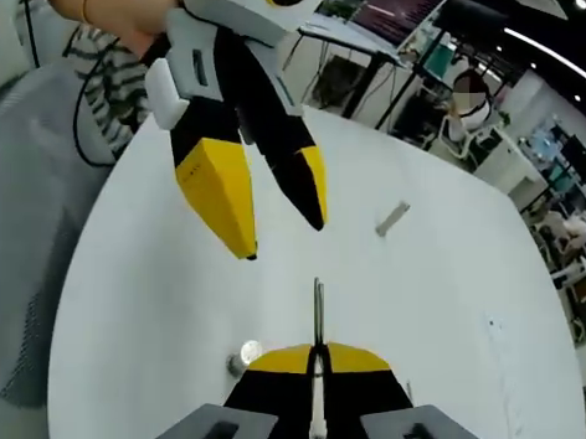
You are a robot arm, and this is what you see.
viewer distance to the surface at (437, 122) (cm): 185.7
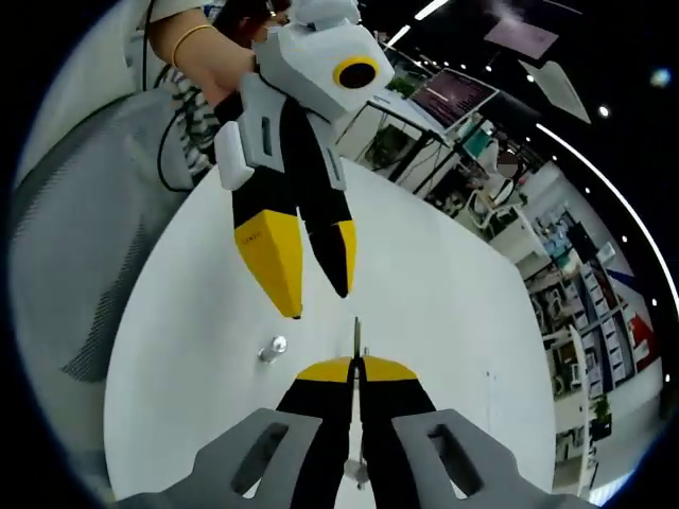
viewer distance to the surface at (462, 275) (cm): 50.0
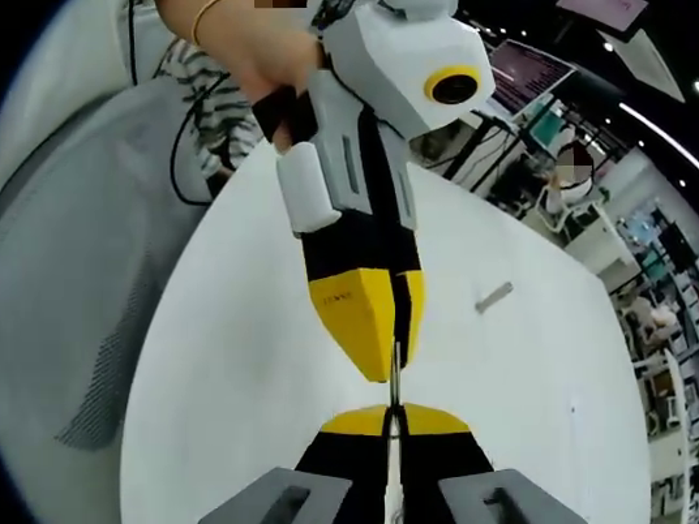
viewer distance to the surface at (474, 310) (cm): 34.6
